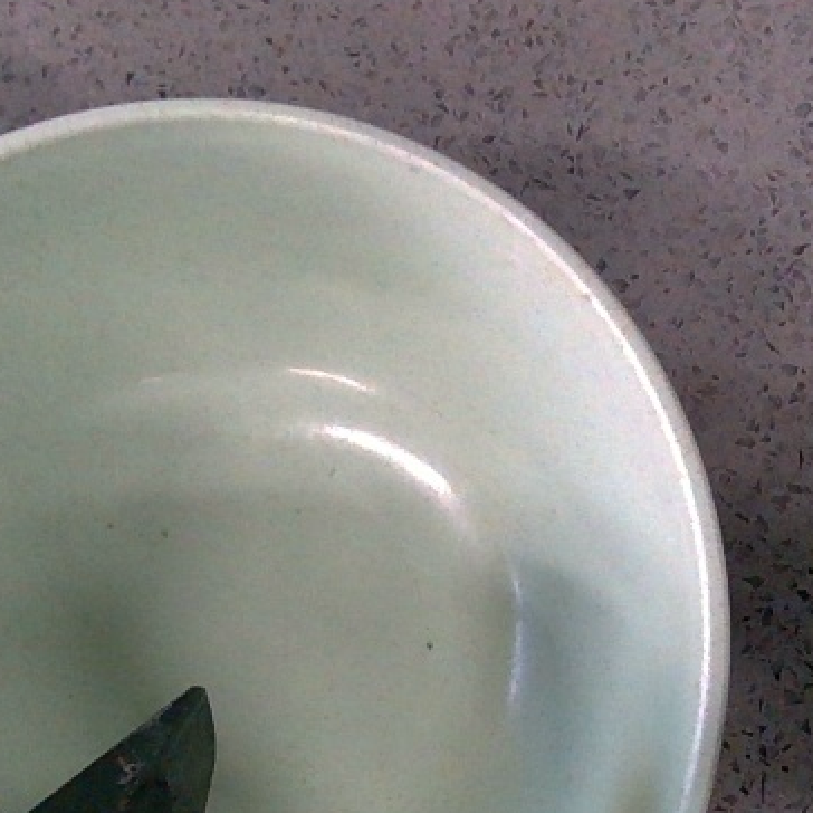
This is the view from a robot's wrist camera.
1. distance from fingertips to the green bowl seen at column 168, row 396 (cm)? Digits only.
8.3
